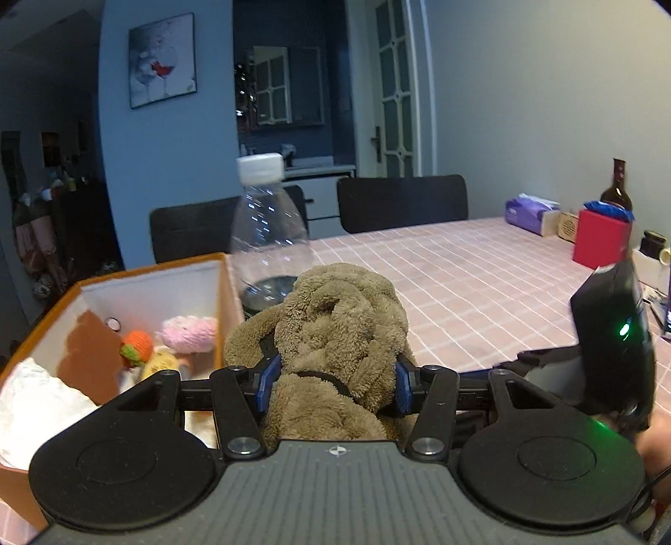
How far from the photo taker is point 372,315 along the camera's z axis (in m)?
0.127

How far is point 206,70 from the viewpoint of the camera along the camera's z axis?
141.9 centimetres

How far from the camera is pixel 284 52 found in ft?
6.290

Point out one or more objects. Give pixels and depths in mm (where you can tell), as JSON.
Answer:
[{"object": "brown plush toy", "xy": [336, 327], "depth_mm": 122}, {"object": "orange box", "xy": [224, 285]}, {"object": "pink soft toy", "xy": [189, 333], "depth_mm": 294}, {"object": "orange knitted toy", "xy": [136, 348], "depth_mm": 312}, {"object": "white cloth", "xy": [38, 403]}, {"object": "red box", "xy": [602, 239], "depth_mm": 470}]

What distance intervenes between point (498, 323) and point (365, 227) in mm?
534

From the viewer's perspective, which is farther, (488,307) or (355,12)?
(355,12)

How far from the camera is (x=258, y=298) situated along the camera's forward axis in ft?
0.726

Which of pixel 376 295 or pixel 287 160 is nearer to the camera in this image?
pixel 376 295

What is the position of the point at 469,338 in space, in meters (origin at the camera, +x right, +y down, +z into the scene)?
(0.157, 0.071, 0.351)

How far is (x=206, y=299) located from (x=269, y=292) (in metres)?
0.181

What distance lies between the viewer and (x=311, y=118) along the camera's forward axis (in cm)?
224.0

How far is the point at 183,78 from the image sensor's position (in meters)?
1.376

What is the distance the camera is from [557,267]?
52.4 centimetres

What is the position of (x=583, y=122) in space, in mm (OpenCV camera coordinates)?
(630, -407, 546)

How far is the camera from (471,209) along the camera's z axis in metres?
1.115

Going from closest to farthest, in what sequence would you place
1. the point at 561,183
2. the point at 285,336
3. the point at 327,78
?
the point at 285,336, the point at 561,183, the point at 327,78

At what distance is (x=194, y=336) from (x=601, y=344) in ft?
1.083

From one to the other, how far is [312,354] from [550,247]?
28.85 inches
